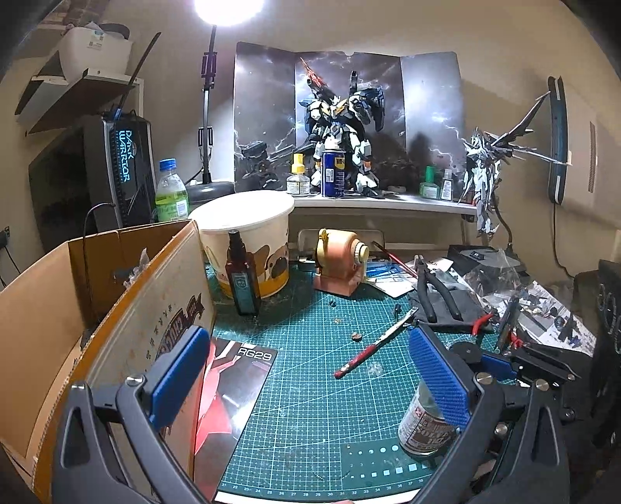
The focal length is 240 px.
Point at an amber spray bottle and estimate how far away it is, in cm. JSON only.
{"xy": [240, 266], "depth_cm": 30.4}
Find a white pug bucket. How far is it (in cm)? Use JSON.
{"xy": [259, 214], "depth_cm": 32.9}
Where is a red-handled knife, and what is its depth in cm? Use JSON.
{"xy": [389, 335], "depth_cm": 29.8}
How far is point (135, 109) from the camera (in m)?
0.445
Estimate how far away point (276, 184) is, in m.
0.487
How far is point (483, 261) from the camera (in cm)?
39.5
